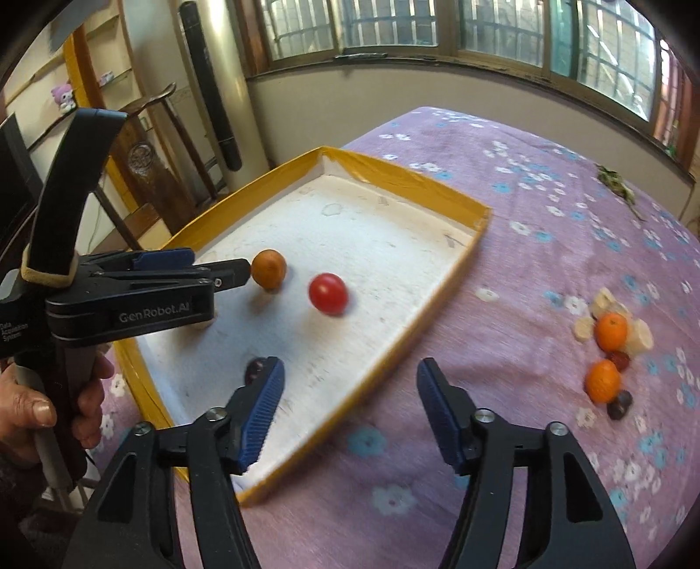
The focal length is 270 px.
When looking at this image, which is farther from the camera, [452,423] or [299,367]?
[299,367]

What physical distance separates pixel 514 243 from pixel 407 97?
123.8cm

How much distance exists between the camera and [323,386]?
17.7cm

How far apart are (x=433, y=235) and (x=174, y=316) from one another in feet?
0.77

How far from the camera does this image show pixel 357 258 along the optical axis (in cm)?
24.5

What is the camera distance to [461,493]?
12.1cm

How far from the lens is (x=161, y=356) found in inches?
7.71

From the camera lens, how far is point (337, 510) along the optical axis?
0.410ft

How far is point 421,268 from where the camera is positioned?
0.763 ft

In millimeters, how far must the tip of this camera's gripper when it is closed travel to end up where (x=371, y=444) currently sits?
66

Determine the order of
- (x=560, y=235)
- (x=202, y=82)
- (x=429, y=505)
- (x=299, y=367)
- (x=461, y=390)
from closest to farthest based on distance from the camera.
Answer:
1. (x=461, y=390)
2. (x=429, y=505)
3. (x=299, y=367)
4. (x=560, y=235)
5. (x=202, y=82)

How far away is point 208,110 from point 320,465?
188.9cm

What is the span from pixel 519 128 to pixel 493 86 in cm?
22.5

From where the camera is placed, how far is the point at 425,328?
0.20 metres

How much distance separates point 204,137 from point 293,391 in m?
2.02

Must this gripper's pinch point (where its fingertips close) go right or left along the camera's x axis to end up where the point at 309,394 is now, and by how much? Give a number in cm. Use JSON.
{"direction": "left", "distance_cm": 2.8}

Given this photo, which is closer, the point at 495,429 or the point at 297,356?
the point at 495,429

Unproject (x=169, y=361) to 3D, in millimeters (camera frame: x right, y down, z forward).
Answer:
(-157, 61, 192)

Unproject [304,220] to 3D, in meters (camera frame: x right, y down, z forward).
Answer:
(-0.048, -0.078, 0.284)

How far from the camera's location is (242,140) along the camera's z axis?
1.50 metres

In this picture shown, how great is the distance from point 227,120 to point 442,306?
1796mm

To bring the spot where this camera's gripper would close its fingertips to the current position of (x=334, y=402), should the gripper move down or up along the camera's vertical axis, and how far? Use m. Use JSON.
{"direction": "down", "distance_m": 0.037}

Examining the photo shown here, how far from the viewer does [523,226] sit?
0.26m

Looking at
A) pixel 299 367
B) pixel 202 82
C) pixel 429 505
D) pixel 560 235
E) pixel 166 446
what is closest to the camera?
pixel 166 446

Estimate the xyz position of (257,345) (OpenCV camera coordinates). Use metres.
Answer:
(-0.070, 0.042, 0.199)

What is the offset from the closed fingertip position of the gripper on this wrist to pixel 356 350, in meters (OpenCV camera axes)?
(0.005, 0.006, 0.062)

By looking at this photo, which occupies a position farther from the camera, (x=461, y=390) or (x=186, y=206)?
(x=186, y=206)
